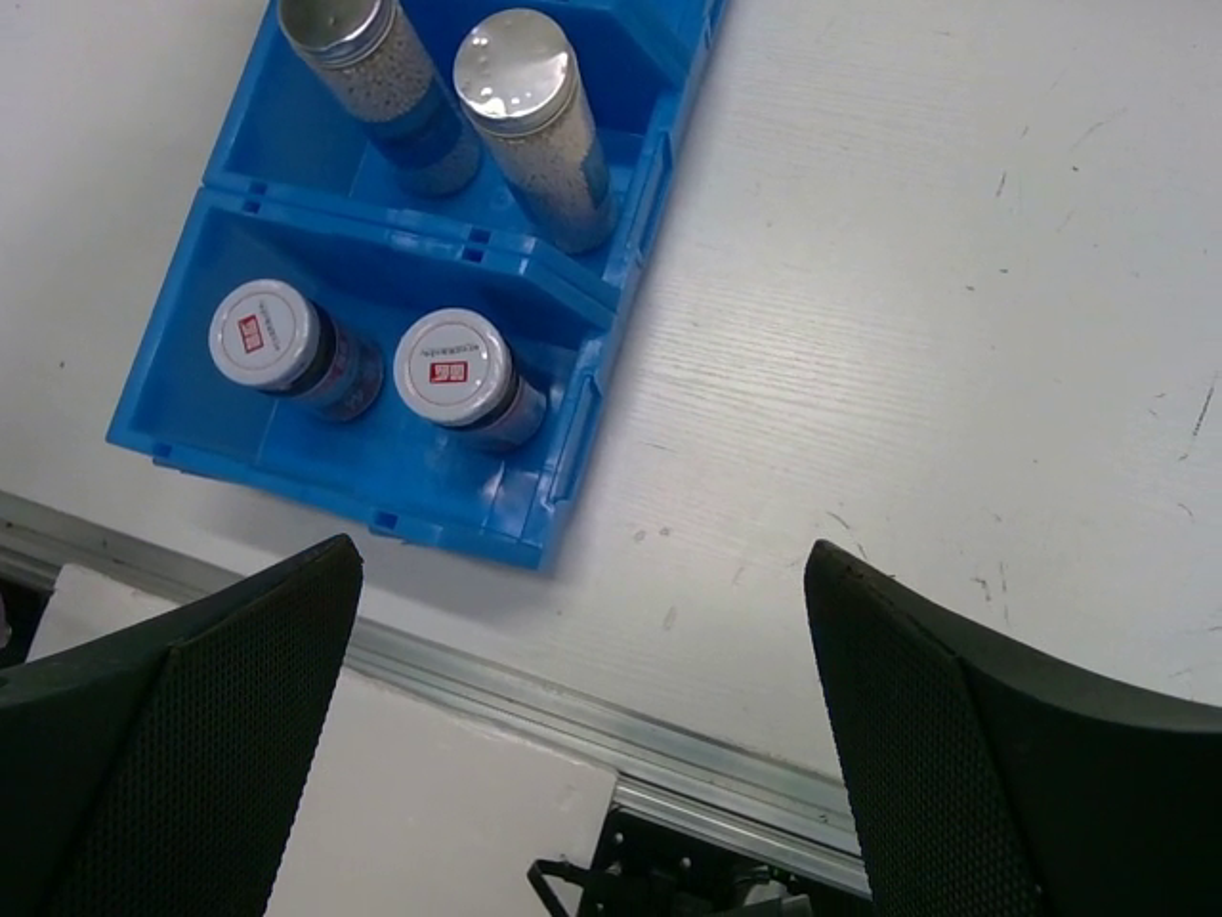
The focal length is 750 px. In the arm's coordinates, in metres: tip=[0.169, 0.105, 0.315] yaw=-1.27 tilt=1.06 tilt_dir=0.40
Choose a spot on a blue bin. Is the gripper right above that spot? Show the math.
Blue bin: pixel (298, 205)
Where the gripper would land: (690, 582)
Error right in the picture ~ -0.199 m
Error up in the picture ~ 0.198 m
Picture right, in the arm's axes = (cos(yaw), sin(yaw)) = (cos(-1.27), sin(-1.27)) = (0.296, -0.955)
Picture up, in the arm's axes = (-sin(yaw), cos(yaw)) = (0.955, 0.296)
Move = error right * picture right + error up * picture up = -0.199 * (0.296, -0.955) + 0.198 * (0.955, 0.296) = (0.130, 0.249) m
Target = tip + move = (0.169, 0.105) + (0.130, 0.249) = (0.299, 0.354) m
Length of the move = sqrt(0.130**2 + 0.249**2) = 0.281 m
Lined up (within 0.02 m)? 0.281 >= 0.02, so no
